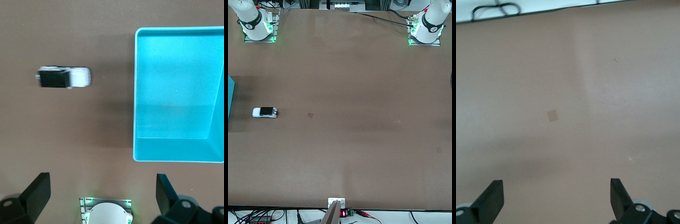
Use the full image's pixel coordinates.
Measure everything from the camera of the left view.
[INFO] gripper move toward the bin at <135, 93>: Right 6 centimetres, up 7 centimetres, forward 26 centimetres
